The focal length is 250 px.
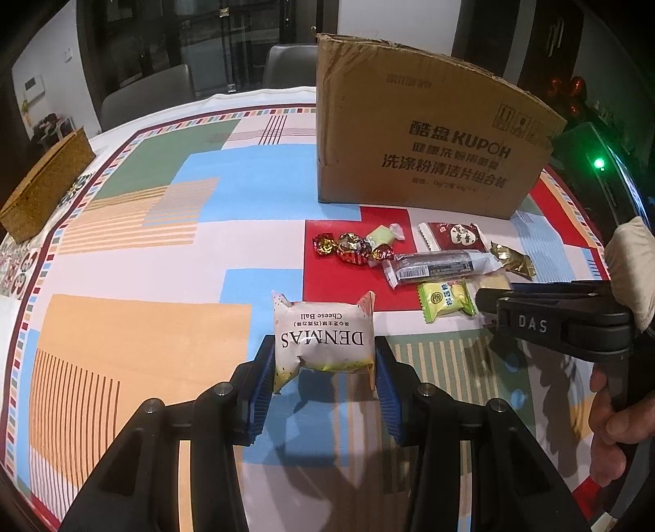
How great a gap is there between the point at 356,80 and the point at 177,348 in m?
0.219

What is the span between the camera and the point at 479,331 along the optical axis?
0.541ft

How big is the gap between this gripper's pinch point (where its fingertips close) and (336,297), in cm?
5.2

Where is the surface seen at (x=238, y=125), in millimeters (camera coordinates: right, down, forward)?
(-144, -255, 346)

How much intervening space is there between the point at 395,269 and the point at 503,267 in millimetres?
121

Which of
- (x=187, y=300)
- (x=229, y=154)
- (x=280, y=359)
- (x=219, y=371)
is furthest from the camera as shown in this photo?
(x=229, y=154)

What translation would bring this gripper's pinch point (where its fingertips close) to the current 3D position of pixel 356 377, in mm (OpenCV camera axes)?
(20, 27, 17)

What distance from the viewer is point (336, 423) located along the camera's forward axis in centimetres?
13.2

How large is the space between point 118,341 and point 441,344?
248 millimetres

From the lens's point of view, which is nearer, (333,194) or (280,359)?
(280,359)

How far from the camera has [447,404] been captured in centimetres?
6.6

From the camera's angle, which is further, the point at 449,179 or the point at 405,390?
the point at 449,179

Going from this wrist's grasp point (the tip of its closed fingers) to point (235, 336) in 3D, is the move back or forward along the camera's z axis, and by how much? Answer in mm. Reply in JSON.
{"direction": "forward", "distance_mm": 28}

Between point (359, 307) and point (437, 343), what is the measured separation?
89 mm

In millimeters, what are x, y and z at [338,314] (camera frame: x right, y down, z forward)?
(6, 15, 104)

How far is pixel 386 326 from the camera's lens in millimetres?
167

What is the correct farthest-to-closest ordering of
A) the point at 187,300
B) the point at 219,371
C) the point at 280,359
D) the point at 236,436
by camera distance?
the point at 187,300
the point at 219,371
the point at 280,359
the point at 236,436

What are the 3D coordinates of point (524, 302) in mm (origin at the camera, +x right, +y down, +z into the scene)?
(98, 12, 94)

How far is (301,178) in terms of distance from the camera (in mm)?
251

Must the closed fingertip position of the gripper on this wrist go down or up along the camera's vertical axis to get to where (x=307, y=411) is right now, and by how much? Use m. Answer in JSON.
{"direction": "down", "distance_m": 0.045}

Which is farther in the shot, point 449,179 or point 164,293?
point 449,179

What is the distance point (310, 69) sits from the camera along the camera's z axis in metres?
0.610

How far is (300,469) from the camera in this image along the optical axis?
0.115m

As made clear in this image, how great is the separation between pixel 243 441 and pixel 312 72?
908 mm

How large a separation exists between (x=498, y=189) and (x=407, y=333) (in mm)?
178

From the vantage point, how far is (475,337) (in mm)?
163

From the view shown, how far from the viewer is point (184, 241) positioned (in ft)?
0.662
